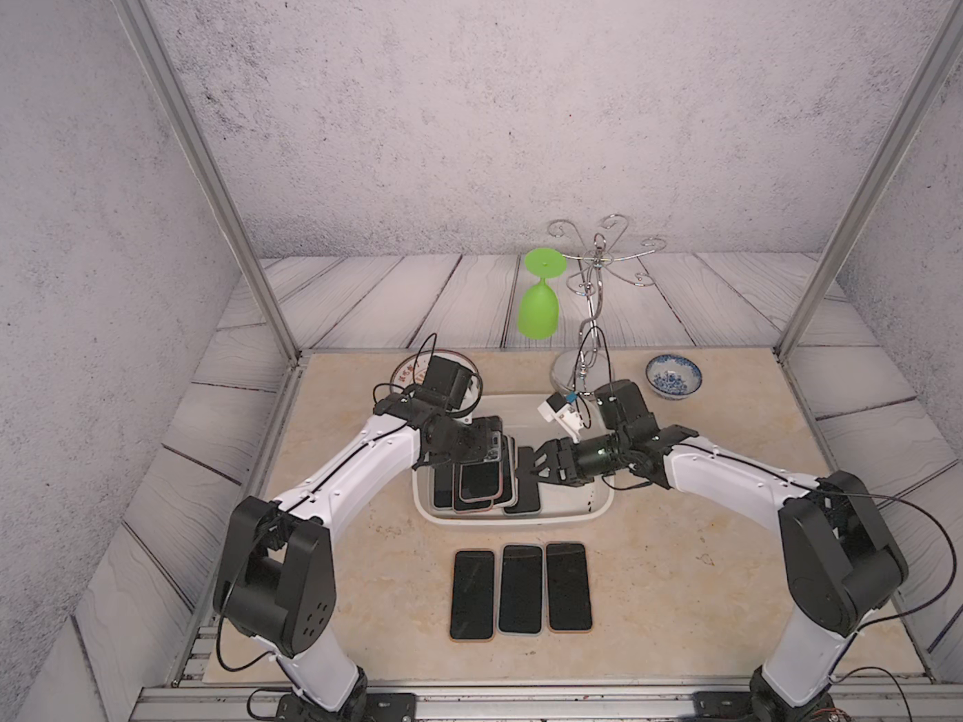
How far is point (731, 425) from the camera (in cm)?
111.0
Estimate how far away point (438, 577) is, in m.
0.89
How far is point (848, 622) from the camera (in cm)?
47.0
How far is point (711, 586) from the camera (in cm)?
87.9
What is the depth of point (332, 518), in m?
0.49
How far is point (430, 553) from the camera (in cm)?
92.0
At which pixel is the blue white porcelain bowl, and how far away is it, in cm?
(672, 376), 116.4 cm
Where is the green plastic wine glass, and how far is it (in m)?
(537, 308), 0.988 m
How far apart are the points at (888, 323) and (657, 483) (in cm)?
60.6
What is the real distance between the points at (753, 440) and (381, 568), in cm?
77.2
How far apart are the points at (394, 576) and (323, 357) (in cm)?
59.0
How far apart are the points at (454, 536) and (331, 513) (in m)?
0.48
